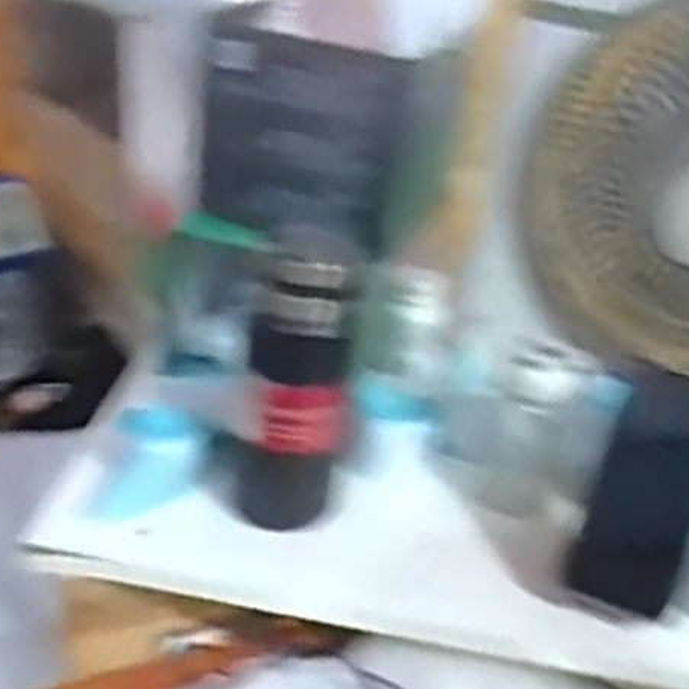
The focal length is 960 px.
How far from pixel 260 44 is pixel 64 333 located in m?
1.285

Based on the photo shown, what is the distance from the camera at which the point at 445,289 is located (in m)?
0.837

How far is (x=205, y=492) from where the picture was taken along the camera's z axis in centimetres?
71.2

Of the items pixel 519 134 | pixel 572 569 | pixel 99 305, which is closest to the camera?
pixel 572 569

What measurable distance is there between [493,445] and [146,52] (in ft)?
2.880

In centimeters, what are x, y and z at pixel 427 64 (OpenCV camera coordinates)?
(5.9, -20.0, 70.2)

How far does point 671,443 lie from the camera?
64.8 cm

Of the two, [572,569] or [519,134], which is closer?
[572,569]

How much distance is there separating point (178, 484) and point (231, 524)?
51mm

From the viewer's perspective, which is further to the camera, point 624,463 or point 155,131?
point 155,131

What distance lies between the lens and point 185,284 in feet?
2.598

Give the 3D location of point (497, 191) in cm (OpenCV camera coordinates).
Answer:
(12.8, -12.8, 82.1)

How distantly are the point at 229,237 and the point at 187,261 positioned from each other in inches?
1.85

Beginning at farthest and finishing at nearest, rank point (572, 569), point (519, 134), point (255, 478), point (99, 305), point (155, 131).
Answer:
point (99, 305), point (155, 131), point (519, 134), point (255, 478), point (572, 569)

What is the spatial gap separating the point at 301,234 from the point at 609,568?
1.063 feet

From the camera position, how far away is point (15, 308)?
6.053 ft

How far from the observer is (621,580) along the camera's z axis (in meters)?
0.642

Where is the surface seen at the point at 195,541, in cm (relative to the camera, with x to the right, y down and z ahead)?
(-11.1, 14.6, 70.2)

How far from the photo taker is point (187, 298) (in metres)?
0.799

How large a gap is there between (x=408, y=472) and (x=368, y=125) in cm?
26.5

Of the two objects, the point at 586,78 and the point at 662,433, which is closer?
the point at 662,433

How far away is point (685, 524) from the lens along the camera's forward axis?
64.4 cm

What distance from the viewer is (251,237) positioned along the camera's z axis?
0.746m
